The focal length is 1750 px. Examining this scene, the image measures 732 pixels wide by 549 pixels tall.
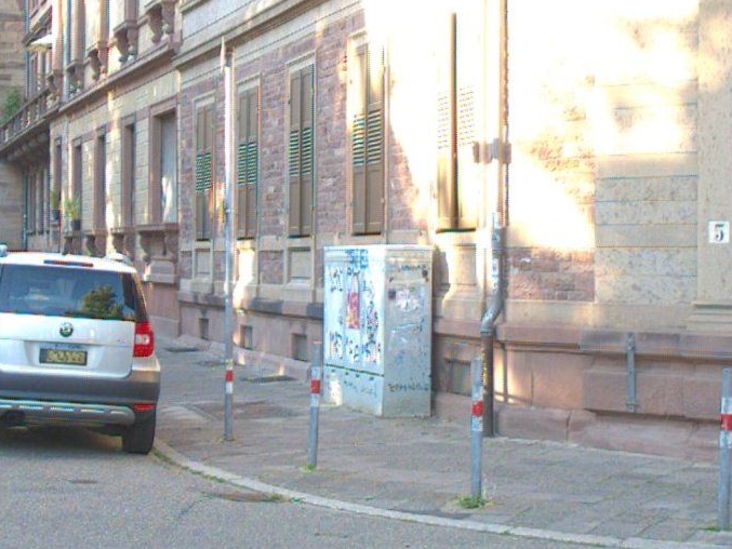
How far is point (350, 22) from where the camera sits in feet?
66.3

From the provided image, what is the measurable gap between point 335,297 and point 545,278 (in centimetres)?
374

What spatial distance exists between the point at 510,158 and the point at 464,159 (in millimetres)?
1139

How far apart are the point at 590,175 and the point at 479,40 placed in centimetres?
194

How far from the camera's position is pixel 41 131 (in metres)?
49.3

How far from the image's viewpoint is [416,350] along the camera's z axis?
56.3 ft

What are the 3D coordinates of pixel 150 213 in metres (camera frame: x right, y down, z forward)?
(-3.94, -1.07, 31.80)

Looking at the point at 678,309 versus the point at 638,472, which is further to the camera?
the point at 678,309

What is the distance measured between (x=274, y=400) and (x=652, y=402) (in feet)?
18.5

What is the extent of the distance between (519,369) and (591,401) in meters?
0.90

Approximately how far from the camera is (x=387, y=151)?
18.9 m

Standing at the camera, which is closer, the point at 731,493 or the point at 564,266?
the point at 731,493

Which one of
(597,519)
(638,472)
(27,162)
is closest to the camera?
(597,519)

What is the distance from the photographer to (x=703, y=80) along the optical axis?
556 inches

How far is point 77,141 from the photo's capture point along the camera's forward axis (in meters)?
40.6

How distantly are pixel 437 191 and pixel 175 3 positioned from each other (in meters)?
13.5

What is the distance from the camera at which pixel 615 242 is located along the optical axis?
48.6 feet

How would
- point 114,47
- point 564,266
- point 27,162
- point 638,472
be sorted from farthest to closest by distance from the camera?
point 27,162 → point 114,47 → point 564,266 → point 638,472

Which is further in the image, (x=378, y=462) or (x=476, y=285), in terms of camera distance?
(x=476, y=285)

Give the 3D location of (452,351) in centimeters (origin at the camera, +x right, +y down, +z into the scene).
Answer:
(83, 72, 1715)

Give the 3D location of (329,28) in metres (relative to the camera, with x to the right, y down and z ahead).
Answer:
(-0.44, -2.83, 21.07)

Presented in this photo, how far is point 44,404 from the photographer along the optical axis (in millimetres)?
14261

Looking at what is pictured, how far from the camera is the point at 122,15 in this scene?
114ft
